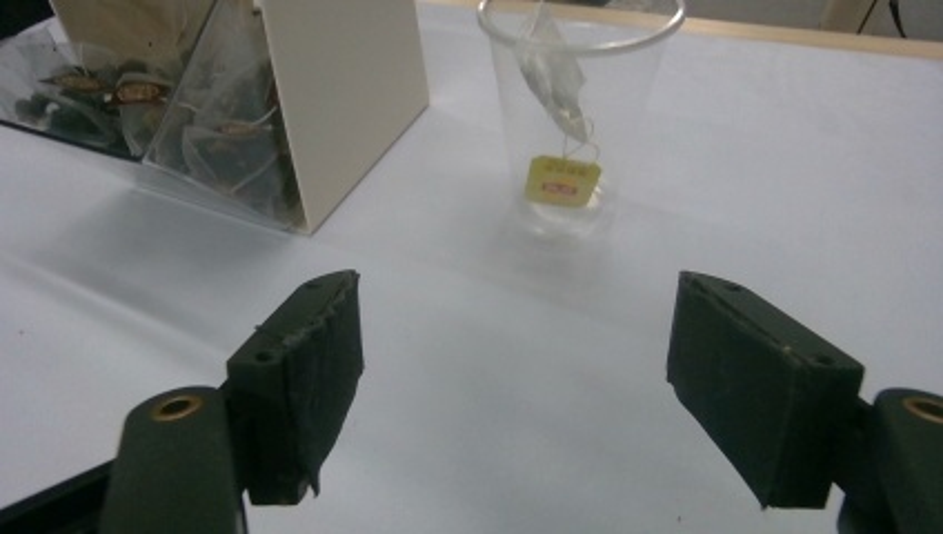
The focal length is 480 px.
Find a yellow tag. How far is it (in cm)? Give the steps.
Pixel: (563, 179)
Endpoints: (529, 176), (595, 187)
Size in the image = sqrt((595 - 529)^2 + (187 - 176)^2) = 67 px
Actual size: about 2.7 cm
Distance from the camera = focal length * actual size / size in the image = 480 * 2.7 / 67 = 19.3 cm
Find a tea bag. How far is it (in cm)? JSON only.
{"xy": [552, 70], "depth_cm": 15.7}
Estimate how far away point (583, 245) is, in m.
0.22
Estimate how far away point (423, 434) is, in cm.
17.1
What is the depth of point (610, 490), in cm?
15.5
